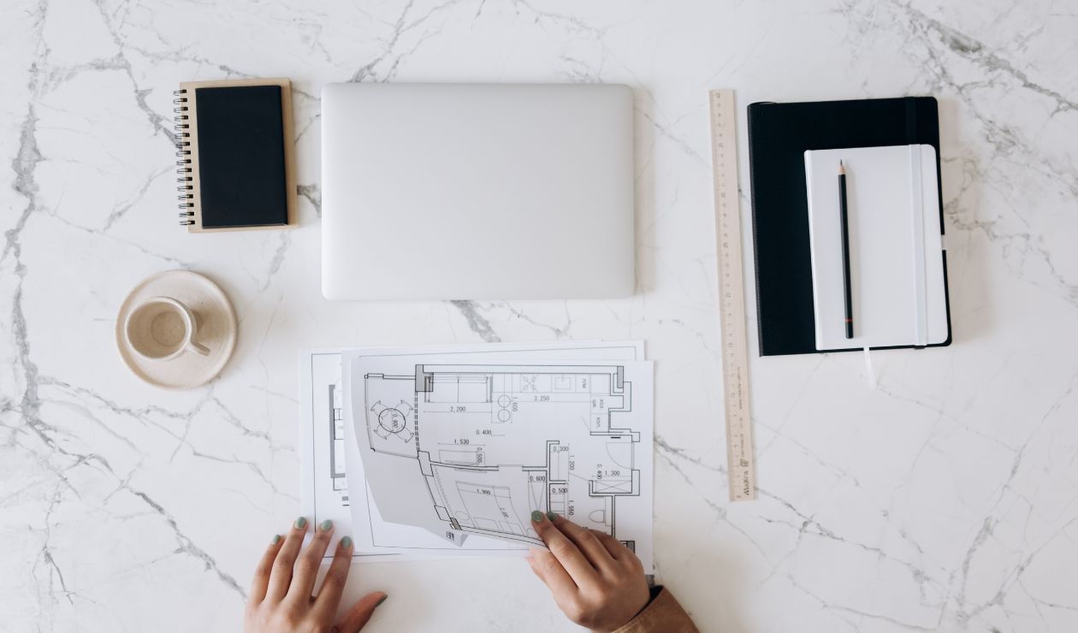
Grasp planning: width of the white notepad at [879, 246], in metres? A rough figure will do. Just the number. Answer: 0.13
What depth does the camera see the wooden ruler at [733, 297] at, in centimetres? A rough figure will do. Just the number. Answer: 73
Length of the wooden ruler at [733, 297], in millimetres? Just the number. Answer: 420
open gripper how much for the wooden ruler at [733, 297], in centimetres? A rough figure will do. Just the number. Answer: 2
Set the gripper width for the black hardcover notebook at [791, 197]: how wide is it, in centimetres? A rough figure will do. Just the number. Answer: 21
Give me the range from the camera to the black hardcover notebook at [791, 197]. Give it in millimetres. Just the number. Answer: 717
